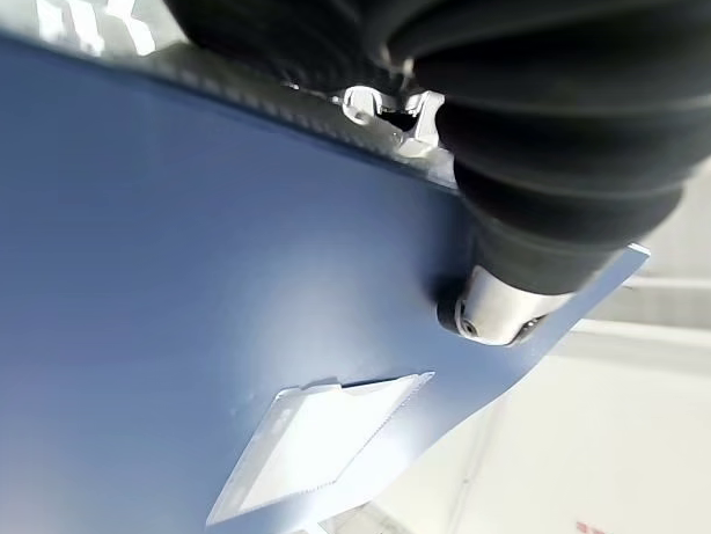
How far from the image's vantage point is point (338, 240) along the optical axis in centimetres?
8.2

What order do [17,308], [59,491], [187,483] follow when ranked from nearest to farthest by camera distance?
[17,308]
[59,491]
[187,483]

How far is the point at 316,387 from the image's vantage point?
0.118 m

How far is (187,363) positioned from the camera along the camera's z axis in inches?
3.44

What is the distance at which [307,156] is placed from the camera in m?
0.067

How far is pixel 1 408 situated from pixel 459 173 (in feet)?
0.339

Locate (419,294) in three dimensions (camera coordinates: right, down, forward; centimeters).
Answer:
(2.0, 0.8, 10.8)

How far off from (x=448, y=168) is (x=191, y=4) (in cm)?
6.0

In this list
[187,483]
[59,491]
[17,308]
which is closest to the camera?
[17,308]

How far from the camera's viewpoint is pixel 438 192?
0.083m

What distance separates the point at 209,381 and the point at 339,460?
10.2 centimetres

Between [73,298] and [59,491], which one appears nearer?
[73,298]

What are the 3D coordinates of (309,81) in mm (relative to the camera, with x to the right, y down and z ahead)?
(-9, -37, 75)

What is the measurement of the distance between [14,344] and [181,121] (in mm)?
53

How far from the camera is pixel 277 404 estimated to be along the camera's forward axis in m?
0.115

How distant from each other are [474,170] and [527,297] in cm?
3.1

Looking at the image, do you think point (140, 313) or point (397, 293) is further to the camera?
point (397, 293)

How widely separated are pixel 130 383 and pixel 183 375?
1.1 centimetres

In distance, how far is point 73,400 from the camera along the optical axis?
0.262 ft

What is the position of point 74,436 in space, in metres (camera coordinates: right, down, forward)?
(-0.067, 0.041, 0.086)

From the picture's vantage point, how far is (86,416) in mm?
84

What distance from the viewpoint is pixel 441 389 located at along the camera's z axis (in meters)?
0.163
